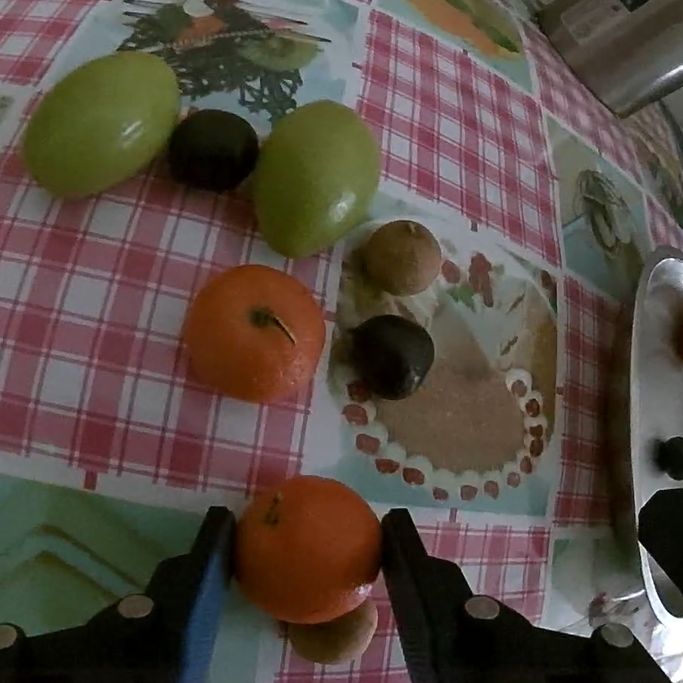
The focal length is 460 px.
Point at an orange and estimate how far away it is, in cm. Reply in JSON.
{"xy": [309, 538], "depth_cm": 10.3}
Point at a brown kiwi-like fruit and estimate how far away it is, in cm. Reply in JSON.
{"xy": [401, 255], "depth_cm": 14.2}
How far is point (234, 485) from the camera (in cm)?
13.5
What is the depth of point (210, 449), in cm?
13.3
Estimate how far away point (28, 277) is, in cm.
11.8
